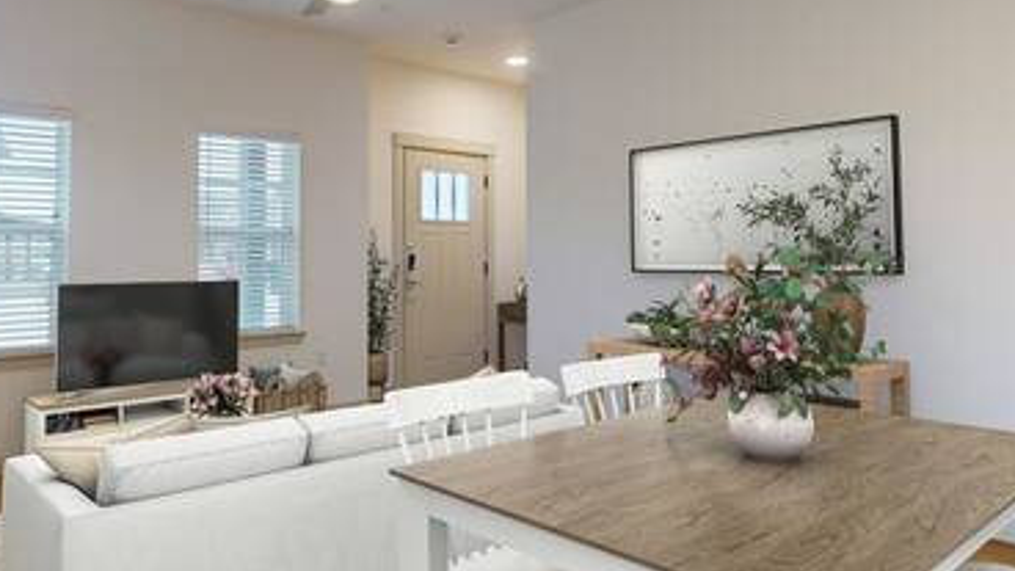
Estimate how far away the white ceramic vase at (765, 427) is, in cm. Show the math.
Opposite edges: (725, 426), (815, 426)
Real size: about 20.1 cm
Size in the image = 815 - 725 = 90 px
Focal length: about 770 px
Depth = focal length * real size / size in the image = 770 * 20.1 / 90 = 172.0 cm
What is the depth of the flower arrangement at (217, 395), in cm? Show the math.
Opposite edges: (186, 396), (258, 394)
Real size: about 36.9 cm
Size in the image = sqrt((258 - 186)^2 + (396 - 394)^2) = 72 px
Depth = focal length * real size / size in the image = 770 * 36.9 / 72 = 394.6 cm
